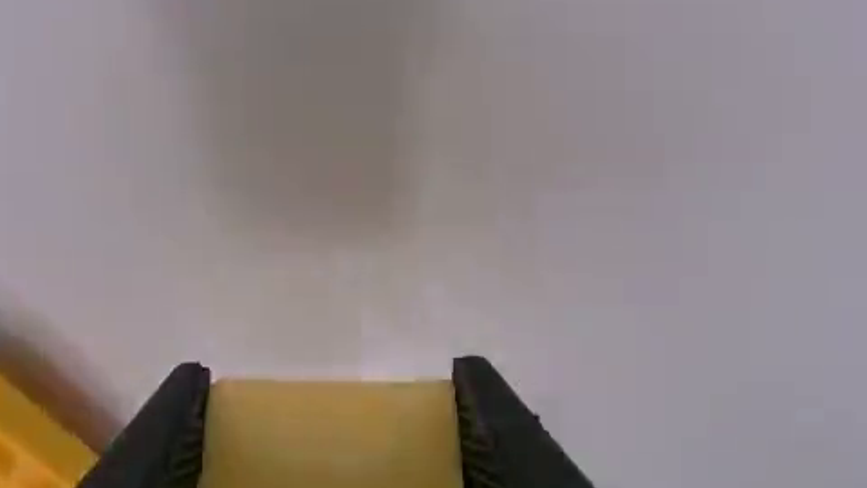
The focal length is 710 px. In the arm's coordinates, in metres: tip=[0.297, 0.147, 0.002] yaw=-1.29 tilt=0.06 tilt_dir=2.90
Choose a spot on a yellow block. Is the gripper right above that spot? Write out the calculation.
Yellow block: pixel (333, 479)
Where the gripper would land: (339, 401)
Offset right in the image ≈ -0.001 m
Offset up in the image ≈ 0.001 m
Image right, in the arm's axes = (cos(yaw), sin(yaw)) = (cos(-1.29), sin(-1.29)) = (0.277, -0.961)
Image up, in the arm's axes = (-sin(yaw), cos(yaw)) = (0.961, 0.277)
Move = offset right × image right + offset up × image up = -0.001 × (0.277, -0.961) + 0.001 × (0.961, 0.277) = (0.001, 0.001) m
Target = tip + move = (0.297, 0.147) + (0.001, 0.001) = (0.298, 0.148) m
Length of the move = √(0.001² + 0.001²) = 0.001 m
Lined up (within 0.02 m)? 0.001 < 0.02, so yes
